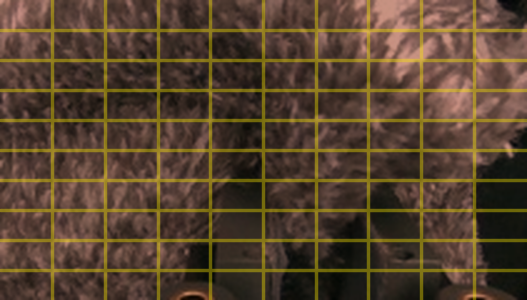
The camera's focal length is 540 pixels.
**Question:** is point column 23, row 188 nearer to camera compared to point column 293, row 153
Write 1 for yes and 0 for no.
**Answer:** 0

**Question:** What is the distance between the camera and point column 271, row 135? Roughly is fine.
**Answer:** 0.09 meters.

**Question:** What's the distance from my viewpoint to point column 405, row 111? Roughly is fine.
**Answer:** 0.08 meters.

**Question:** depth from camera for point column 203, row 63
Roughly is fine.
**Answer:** 0.09 meters.

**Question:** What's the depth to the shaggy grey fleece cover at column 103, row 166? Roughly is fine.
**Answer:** 0.11 meters.

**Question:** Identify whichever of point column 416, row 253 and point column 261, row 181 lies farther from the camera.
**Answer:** Point column 261, row 181.

